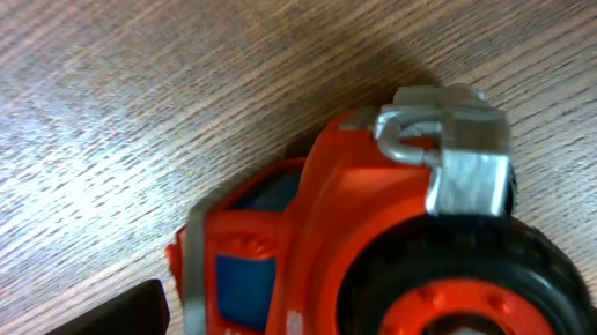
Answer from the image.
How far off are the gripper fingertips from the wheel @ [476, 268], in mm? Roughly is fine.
56

